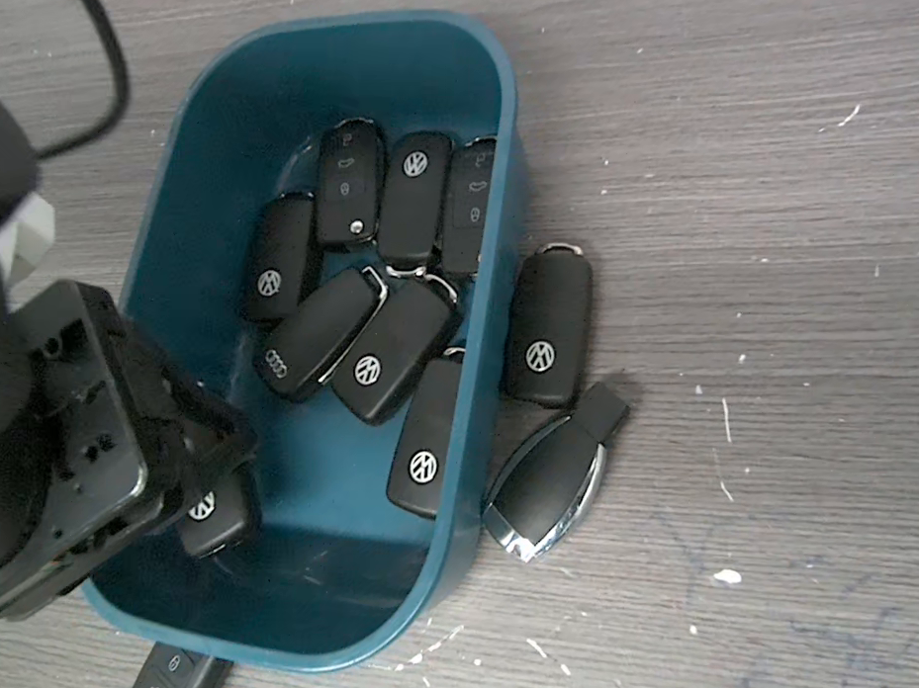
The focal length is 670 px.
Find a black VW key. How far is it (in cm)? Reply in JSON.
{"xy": [418, 161], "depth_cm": 31.7}
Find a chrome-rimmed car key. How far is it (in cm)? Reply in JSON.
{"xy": [406, 334], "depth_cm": 29.8}
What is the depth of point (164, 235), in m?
0.294
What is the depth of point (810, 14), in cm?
30.5
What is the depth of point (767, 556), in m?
0.253
